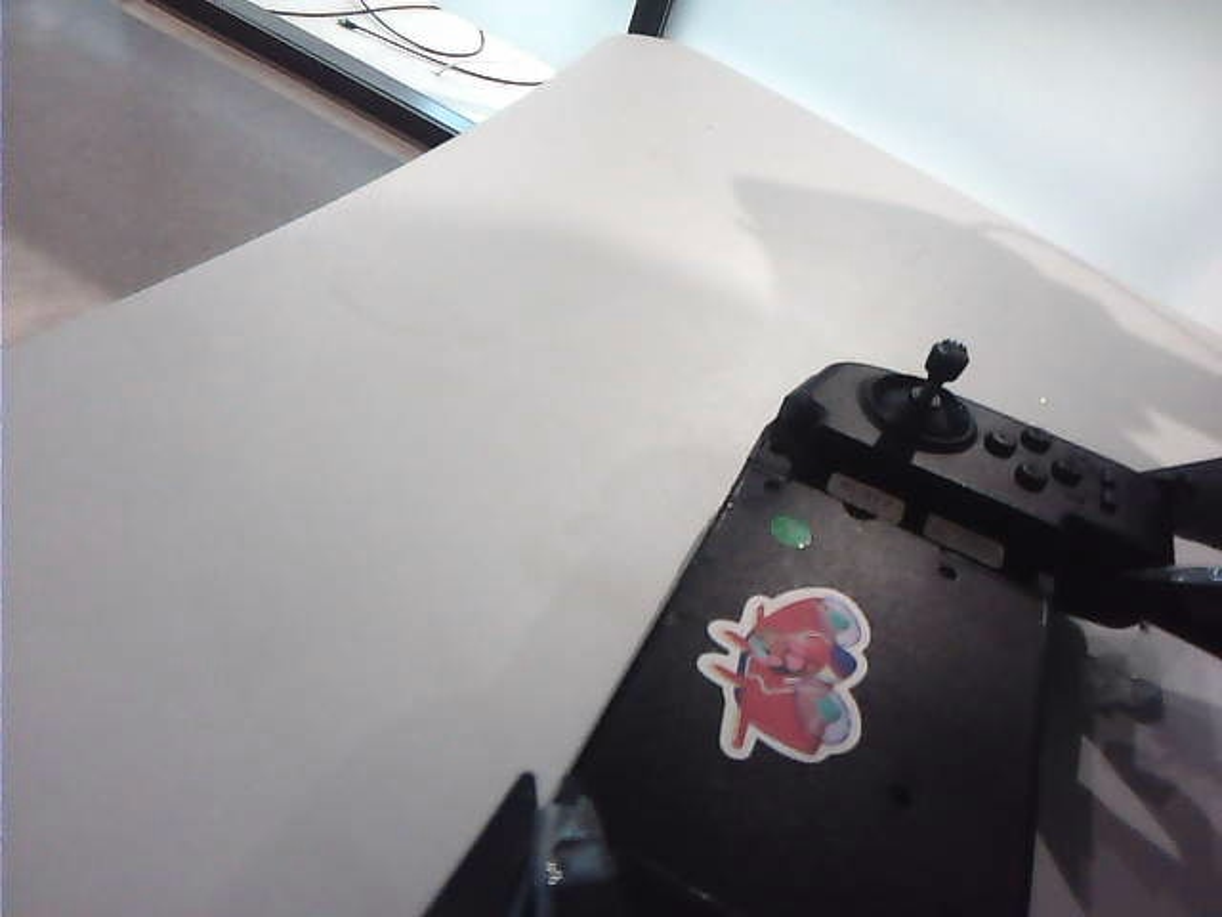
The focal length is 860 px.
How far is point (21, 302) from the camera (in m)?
1.13
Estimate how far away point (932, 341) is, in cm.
36.0
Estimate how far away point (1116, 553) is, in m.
0.22
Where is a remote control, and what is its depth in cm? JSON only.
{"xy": [841, 767], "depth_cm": 16.5}
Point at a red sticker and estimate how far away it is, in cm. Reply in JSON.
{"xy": [787, 673], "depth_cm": 17.8}
